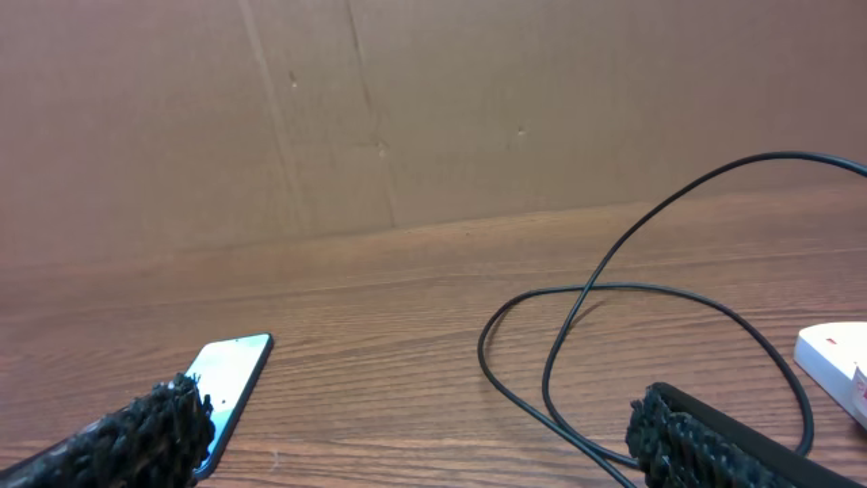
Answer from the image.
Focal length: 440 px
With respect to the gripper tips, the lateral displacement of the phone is 19.2 cm to the left.
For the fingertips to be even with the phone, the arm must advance 25.2 cm.
